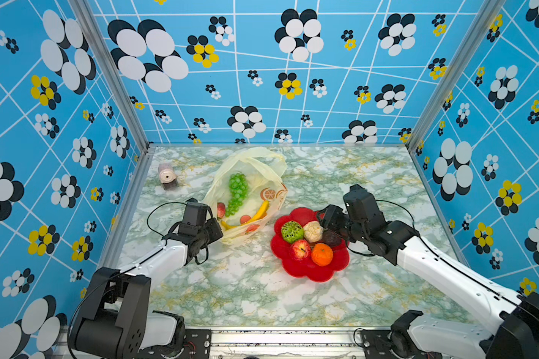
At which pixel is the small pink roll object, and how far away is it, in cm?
(166, 173), 102.2 cm
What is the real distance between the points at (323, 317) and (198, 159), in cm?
74.7
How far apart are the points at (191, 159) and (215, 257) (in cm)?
44.8
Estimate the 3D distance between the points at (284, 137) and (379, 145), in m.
0.431
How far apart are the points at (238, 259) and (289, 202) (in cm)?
28.3
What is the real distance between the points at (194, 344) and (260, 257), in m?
0.302
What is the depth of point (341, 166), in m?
1.160
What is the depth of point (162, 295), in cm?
83.9
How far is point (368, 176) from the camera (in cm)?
112.4
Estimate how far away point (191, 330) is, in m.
0.770
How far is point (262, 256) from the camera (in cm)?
91.3
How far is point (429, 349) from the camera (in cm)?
60.1
